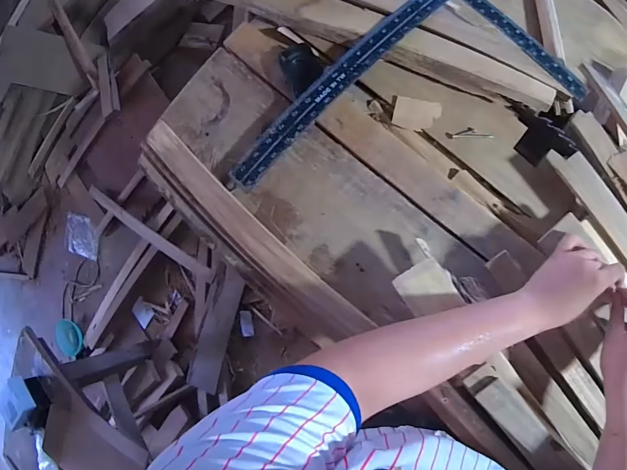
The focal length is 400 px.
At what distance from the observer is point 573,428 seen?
417 mm

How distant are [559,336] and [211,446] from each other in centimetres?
43.0

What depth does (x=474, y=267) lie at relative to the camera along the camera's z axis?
49.2 centimetres

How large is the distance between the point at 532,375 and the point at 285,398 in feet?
1.111

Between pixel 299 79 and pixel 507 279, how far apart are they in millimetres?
401

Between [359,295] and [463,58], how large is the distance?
36.0cm

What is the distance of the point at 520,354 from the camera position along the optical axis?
43.6 cm

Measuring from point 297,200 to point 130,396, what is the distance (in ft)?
3.989

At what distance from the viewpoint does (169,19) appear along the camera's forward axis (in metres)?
1.530

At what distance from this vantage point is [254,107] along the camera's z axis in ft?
1.864

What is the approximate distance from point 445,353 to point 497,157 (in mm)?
290

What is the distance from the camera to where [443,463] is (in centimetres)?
31.4

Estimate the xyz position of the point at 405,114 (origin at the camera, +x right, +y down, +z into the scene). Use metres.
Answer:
(0.124, -0.169, 0.530)

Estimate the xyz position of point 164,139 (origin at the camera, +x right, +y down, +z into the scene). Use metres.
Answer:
(-0.239, -0.137, 0.575)

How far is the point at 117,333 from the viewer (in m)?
1.567

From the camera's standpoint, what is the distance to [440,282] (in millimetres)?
441

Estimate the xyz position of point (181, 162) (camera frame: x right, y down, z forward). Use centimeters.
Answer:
(-20.4, -10.0, 56.6)

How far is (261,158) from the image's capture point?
0.532 metres
